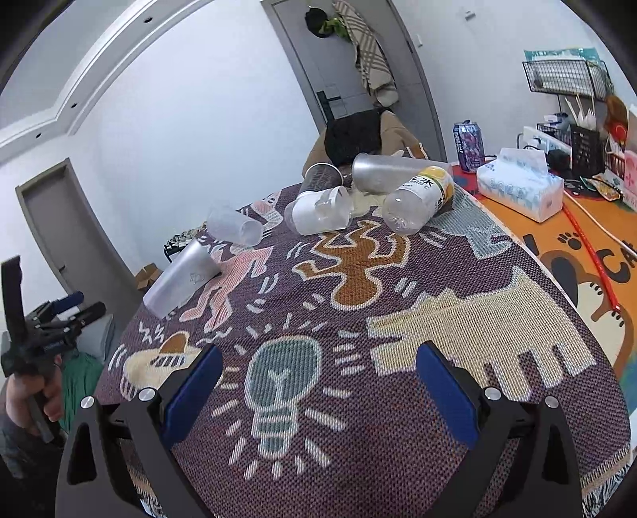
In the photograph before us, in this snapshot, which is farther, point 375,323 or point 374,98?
point 374,98

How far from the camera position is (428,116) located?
1411 mm

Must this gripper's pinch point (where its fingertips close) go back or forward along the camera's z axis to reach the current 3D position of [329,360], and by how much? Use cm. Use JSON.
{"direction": "forward", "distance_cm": 8.0}

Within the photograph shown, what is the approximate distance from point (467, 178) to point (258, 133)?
1620mm

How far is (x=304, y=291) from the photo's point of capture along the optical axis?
30.0cm

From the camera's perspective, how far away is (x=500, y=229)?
0.807 feet

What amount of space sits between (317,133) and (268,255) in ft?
4.969

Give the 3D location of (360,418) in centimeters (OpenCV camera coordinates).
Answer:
(3.1, 10.8, 15.6)

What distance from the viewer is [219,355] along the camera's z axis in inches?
4.33

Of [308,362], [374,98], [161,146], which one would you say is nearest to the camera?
[308,362]

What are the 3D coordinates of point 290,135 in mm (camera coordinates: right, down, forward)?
(-204, -1006, 1584)

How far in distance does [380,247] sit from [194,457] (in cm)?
33.1

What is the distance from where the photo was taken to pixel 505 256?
0.690ft

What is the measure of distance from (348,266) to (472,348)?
0.595 feet

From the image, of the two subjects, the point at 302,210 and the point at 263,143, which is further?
the point at 263,143

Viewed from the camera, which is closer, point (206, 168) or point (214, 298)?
point (214, 298)

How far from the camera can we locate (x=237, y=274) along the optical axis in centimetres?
40.9

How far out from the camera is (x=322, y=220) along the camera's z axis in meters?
0.381

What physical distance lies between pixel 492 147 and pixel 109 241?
138.38 inches

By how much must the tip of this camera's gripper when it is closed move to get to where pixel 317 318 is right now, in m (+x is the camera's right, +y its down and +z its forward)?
(-0.002, 0.012, 0.129)

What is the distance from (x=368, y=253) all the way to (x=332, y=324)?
0.121m

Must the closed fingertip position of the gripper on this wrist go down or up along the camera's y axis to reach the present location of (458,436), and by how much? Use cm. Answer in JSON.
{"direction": "down", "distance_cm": 2.2}

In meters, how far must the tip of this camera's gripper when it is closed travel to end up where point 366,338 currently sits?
0.098

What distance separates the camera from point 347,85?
1.332 meters

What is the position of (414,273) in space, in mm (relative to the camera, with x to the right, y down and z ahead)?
(105, 1, 253)

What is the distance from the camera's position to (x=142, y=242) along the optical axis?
215.0 centimetres

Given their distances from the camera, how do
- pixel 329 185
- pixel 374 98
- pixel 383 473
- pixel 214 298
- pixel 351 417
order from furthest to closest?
pixel 374 98 → pixel 329 185 → pixel 214 298 → pixel 351 417 → pixel 383 473
